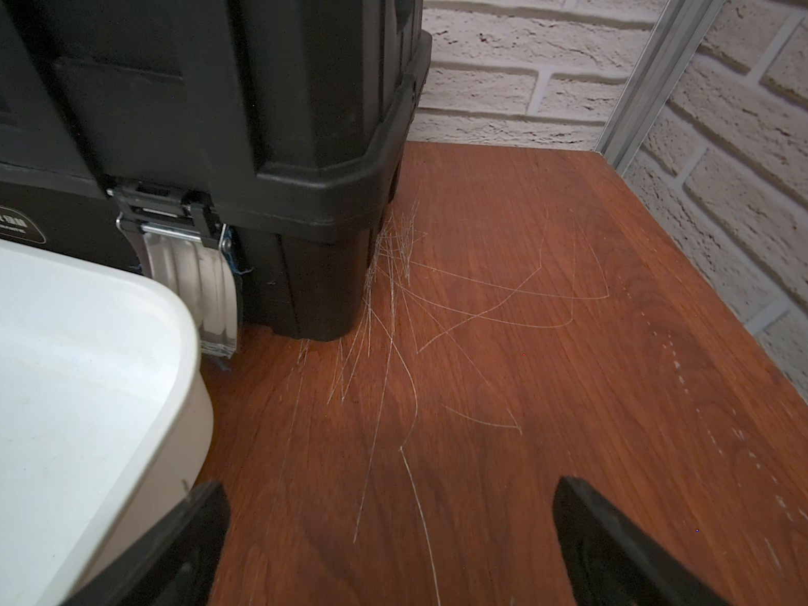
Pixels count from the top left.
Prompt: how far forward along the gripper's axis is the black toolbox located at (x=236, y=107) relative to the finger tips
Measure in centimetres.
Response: About 5.4 centimetres, forward only.

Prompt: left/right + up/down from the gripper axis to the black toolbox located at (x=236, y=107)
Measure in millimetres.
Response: You'd move 48 millimetres to the left and 91 millimetres up.

